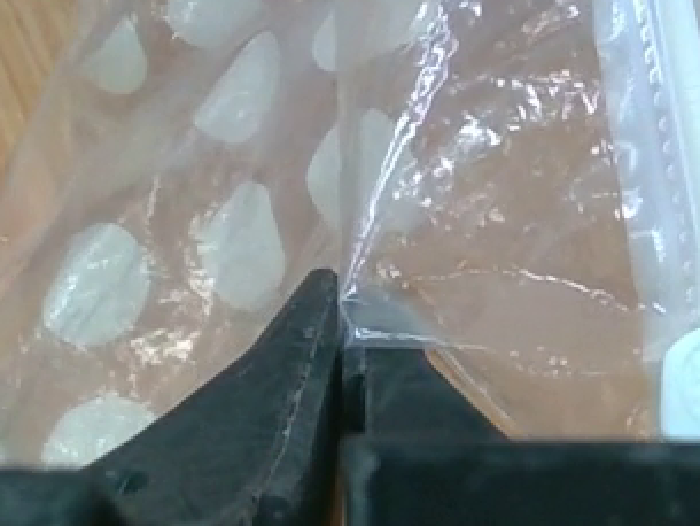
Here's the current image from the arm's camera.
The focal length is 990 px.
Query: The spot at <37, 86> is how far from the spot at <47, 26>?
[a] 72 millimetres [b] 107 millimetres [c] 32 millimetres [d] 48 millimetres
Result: c
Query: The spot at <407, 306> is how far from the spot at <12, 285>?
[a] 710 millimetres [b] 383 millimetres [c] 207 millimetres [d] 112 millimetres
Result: c
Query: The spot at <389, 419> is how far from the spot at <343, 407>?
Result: 11 millimetres
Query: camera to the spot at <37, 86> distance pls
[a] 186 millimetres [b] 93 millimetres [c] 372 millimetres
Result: c
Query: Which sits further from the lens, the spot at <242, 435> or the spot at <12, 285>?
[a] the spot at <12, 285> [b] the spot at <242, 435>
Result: a
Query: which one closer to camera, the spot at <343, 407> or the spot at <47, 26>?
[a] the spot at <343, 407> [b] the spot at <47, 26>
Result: a
